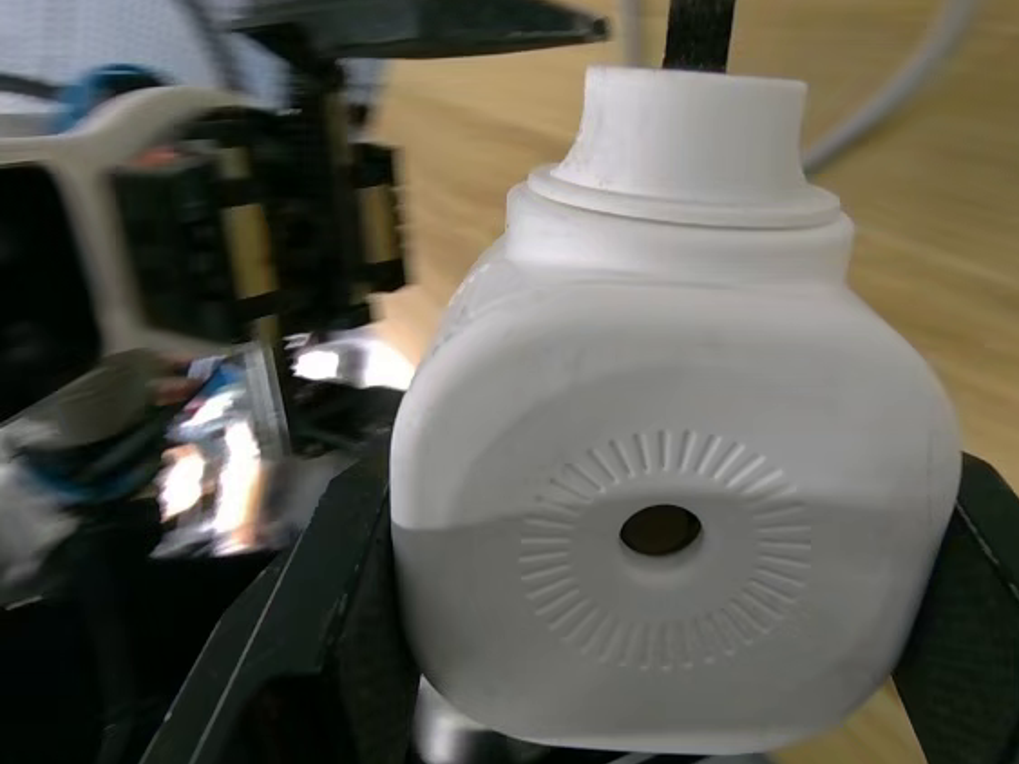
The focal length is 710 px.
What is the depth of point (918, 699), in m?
0.077
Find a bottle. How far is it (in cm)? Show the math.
Pixel: (677, 462)
Edge pixels: (409, 393), (955, 433)
Size in the image = √((955 − 409)² + (433 − 393)²) = 547 px
Real size ≈ 5.3 cm
Depth = focal length × real size ÷ size in the image = 710 × 5.3 ÷ 547 = 6.9 cm
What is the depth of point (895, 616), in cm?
7.5
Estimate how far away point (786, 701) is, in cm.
8.0
